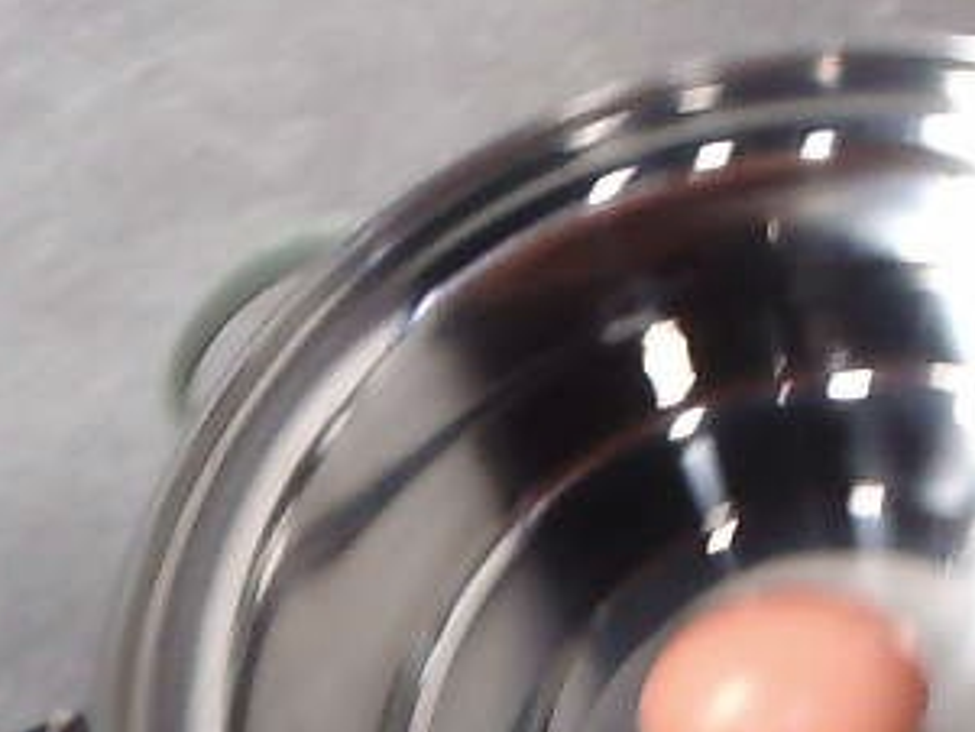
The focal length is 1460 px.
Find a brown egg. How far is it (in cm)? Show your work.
Location: (788, 694)
Opposite edges: (649, 674), (916, 725)
Apparent size = sqrt((916 - 649)**2 + (725 - 674)**2) = 272 px
Physical size ~ 5.2 cm
Distance from the camera = focal length * physical size / apparent size = 1460 * 5.2 / 272 = 27.9 cm
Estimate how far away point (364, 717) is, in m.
0.30
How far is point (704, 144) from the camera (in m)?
0.30
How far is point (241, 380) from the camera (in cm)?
29.4
